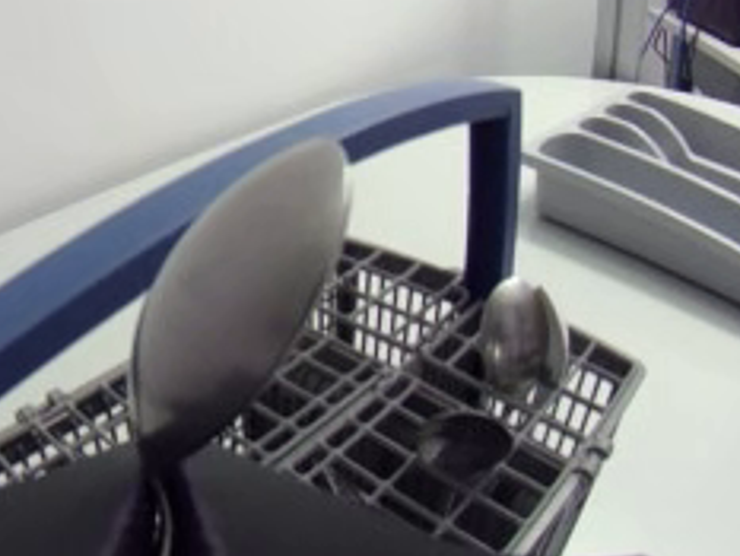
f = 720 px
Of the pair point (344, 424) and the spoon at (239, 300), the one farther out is point (344, 424).
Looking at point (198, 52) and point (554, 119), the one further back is point (554, 119).
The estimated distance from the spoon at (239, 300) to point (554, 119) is 31.3 in.
